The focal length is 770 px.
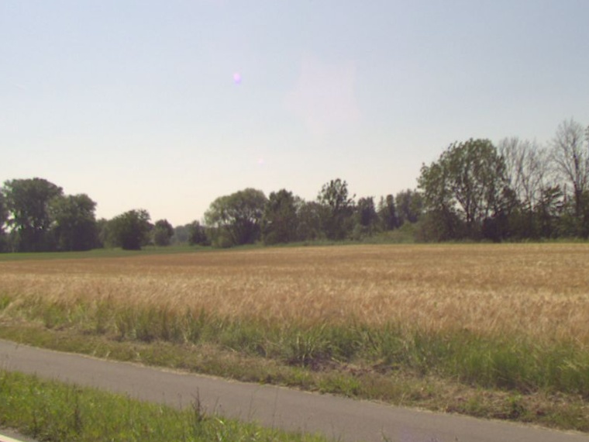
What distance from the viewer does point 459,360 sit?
375 inches

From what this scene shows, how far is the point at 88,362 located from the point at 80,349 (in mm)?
993

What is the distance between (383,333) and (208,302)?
597 centimetres

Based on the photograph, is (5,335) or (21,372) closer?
(21,372)

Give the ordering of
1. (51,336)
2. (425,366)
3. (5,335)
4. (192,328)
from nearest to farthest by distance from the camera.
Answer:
1. (425,366)
2. (192,328)
3. (51,336)
4. (5,335)

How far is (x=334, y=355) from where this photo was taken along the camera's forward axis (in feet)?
35.9

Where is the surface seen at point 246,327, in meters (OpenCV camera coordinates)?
(-0.78, 1.67, 12.38)

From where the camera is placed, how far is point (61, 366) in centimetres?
1228

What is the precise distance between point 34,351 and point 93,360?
1.96 metres

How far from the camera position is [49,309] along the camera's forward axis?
16.8m

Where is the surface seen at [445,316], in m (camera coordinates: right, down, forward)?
(2.41, 1.50, 12.40)

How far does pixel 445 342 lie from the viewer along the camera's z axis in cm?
1066

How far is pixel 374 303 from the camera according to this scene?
14365mm

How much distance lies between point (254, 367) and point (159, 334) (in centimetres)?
329

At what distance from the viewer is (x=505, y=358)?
9157 mm

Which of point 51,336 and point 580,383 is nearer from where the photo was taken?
point 580,383

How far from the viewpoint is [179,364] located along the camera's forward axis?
38.4ft

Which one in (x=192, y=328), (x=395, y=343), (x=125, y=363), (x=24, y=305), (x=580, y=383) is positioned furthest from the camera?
(x=24, y=305)

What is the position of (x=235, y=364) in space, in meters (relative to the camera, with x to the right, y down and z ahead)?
(-0.86, 2.05, 11.30)

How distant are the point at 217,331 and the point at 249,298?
12.5 ft

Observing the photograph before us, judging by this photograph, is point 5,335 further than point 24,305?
No

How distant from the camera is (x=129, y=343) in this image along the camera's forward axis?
543 inches

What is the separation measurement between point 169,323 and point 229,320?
3.93 ft
